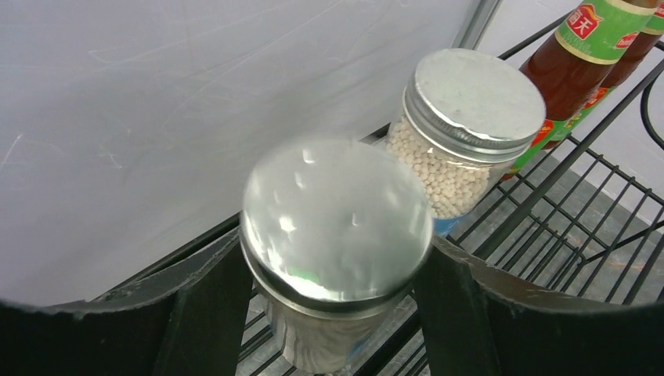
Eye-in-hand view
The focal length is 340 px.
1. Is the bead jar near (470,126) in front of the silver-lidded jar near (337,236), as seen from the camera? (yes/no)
No
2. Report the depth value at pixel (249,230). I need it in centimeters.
About 9.8 centimeters.
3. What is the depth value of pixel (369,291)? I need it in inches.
I'd estimate 3.7 inches.
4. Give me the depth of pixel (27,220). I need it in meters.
The depth is 0.231 meters.
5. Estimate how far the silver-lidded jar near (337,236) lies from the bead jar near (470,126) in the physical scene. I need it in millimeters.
69 millimeters or so.
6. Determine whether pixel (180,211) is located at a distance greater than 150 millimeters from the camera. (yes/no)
Yes
